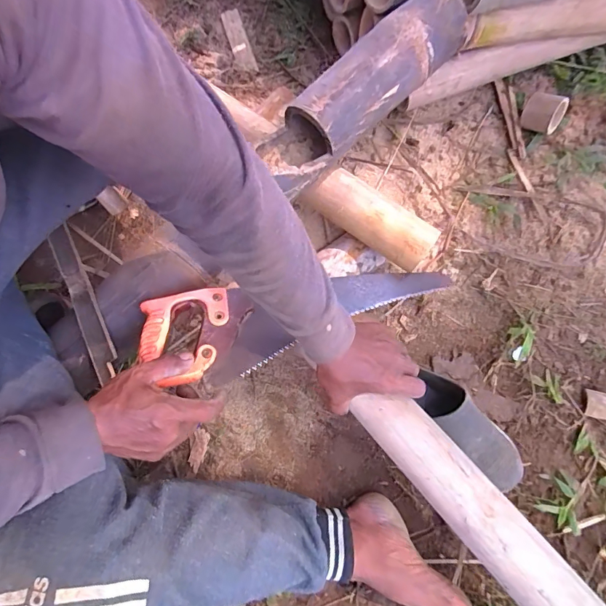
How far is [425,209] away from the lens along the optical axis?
29.54 inches

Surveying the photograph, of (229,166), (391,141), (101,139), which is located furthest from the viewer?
(391,141)

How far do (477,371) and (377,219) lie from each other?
292mm

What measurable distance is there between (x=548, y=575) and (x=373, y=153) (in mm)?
651

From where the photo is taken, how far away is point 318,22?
0.802m

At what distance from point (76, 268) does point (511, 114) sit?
0.810m

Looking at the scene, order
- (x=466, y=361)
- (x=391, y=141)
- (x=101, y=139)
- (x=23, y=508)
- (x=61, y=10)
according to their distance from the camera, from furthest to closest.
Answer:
(x=391, y=141), (x=466, y=361), (x=23, y=508), (x=101, y=139), (x=61, y=10)

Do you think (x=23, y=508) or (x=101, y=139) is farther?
(x=23, y=508)

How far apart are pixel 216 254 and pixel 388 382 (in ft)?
0.780

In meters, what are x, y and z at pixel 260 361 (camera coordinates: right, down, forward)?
(-0.052, 0.069, 0.477)

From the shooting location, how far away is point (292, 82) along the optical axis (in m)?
0.779

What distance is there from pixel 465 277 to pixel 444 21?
14.57 inches

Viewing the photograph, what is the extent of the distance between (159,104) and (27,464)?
0.322m

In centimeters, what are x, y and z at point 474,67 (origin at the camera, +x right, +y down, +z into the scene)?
(29.3, -40.8, 77.2)

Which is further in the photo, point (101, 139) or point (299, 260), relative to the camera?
point (299, 260)

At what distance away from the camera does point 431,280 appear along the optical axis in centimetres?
61.8

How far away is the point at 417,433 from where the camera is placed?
48.4cm

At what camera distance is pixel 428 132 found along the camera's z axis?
2.626 ft

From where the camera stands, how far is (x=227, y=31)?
79.0 centimetres

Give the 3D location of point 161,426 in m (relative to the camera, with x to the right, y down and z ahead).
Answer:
(-0.142, 0.124, 0.391)

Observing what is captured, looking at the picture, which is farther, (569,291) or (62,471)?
(569,291)

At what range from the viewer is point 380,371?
46.4 centimetres

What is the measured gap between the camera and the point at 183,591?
0.397 meters
